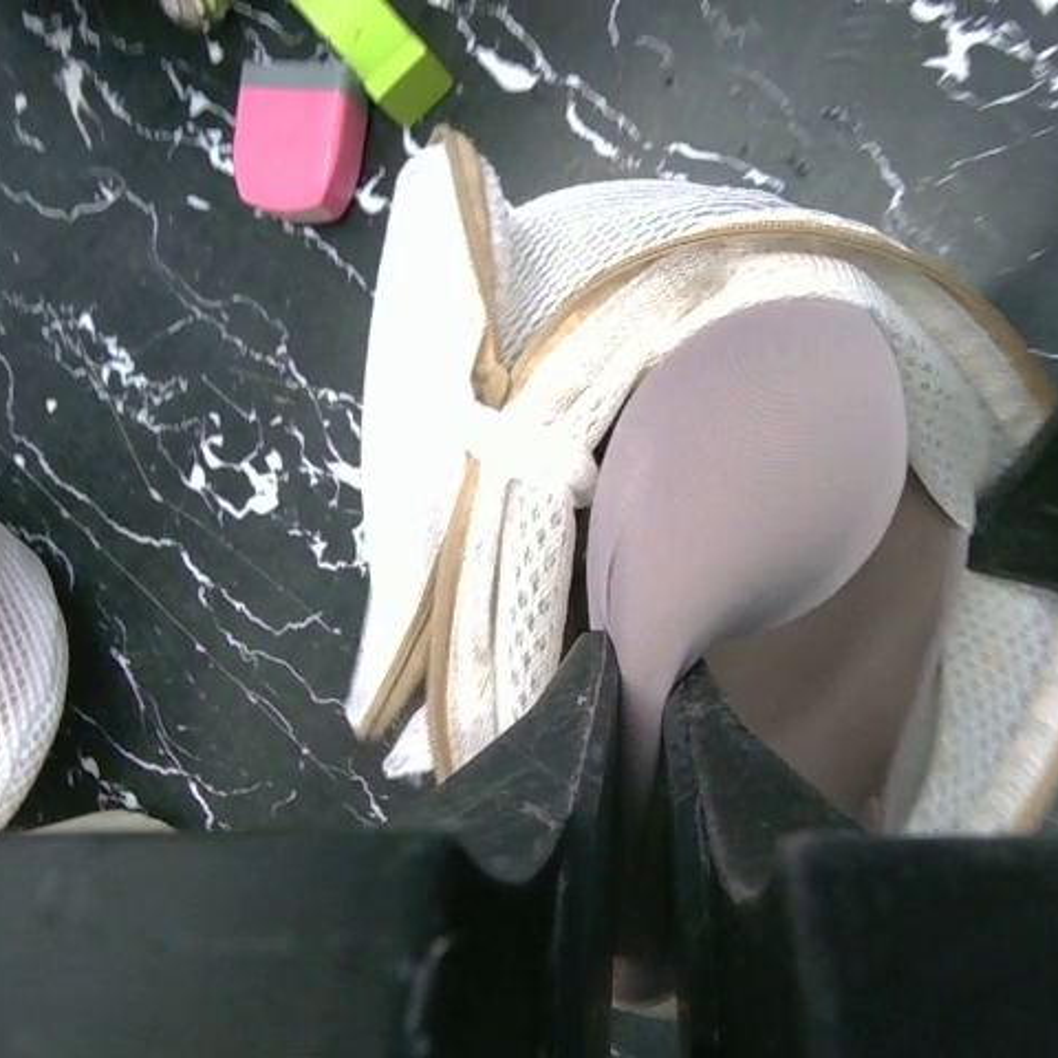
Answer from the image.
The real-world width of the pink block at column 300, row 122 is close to 4.6 centimetres.
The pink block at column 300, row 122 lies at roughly 34.0 centimetres from the camera.
